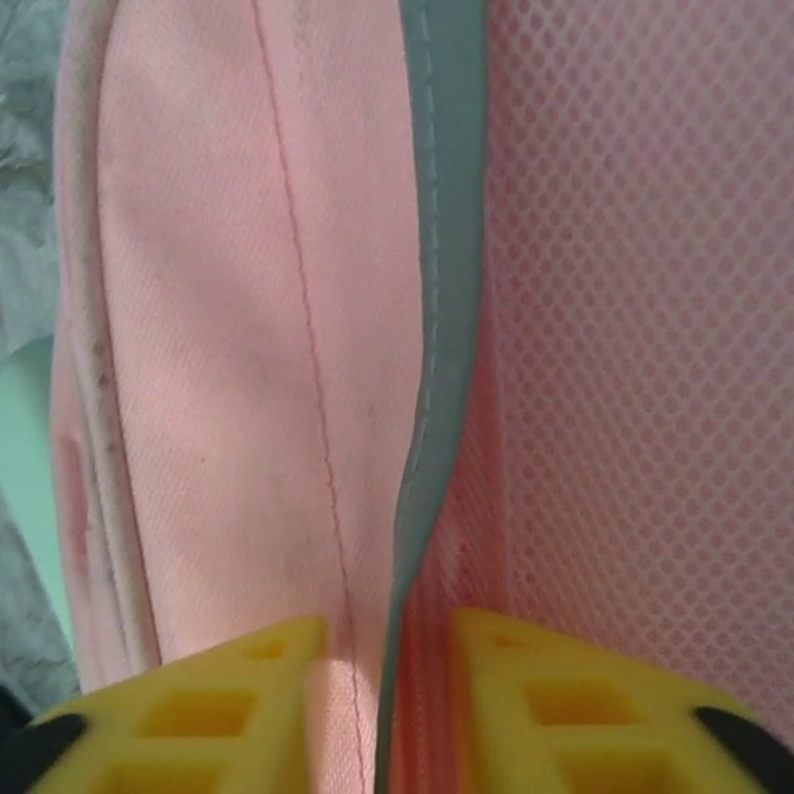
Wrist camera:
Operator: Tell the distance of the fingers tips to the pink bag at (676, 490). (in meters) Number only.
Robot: 0.045
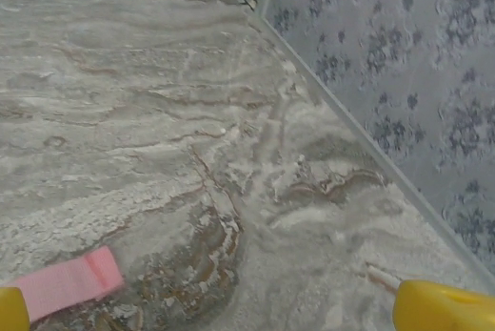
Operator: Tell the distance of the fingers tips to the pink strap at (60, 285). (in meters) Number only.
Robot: 0.128
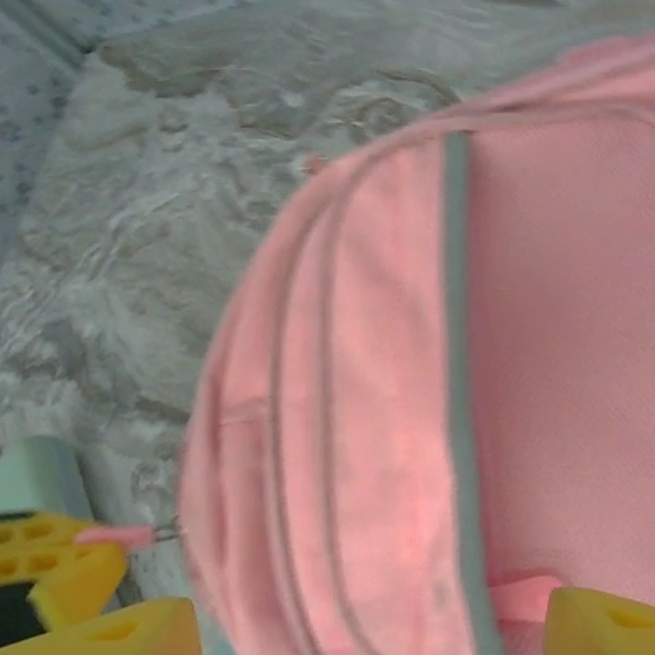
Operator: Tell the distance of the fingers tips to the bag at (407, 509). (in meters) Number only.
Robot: 0.145
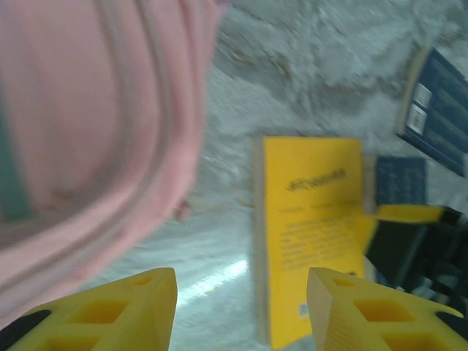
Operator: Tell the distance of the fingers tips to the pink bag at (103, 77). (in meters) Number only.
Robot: 0.205
